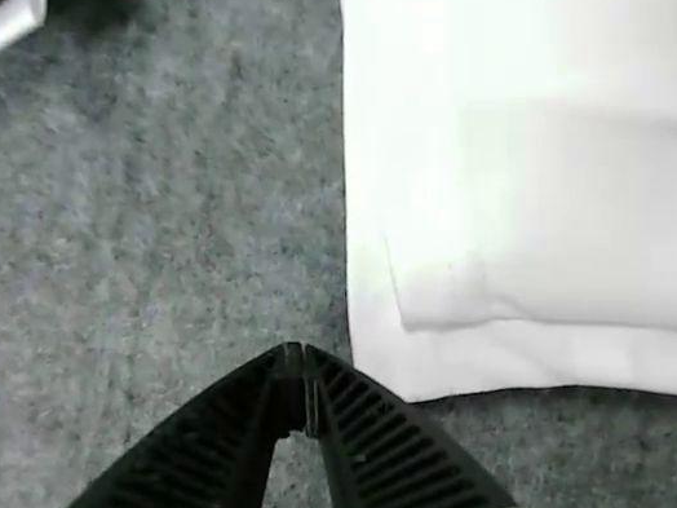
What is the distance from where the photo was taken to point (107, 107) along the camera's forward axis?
5.35 inches

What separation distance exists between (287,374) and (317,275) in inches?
1.06

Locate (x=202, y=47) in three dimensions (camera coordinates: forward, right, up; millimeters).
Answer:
(134, -31, 47)

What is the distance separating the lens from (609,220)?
13.0cm

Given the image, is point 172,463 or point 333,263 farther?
point 333,263

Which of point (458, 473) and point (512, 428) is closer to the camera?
point (458, 473)

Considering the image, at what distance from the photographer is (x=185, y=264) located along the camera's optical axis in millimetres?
136

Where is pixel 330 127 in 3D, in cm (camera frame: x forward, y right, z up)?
(13.3, -0.2, 2.8)

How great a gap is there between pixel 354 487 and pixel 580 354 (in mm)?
69

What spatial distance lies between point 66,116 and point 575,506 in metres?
0.146

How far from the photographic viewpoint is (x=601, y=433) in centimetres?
13.2

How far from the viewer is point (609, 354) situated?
5.14 inches

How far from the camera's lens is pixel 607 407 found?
0.431ft

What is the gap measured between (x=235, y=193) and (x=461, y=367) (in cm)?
6.5

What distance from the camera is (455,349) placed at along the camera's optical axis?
133 millimetres

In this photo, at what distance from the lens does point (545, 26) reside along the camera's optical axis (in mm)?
129

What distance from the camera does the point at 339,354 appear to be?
135mm

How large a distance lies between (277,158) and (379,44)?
0.110 ft

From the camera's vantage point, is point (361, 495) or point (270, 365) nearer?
point (361, 495)

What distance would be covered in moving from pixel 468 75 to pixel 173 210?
0.073 metres

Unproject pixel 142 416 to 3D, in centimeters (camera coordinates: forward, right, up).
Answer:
(13.8, -4.6, -3.9)
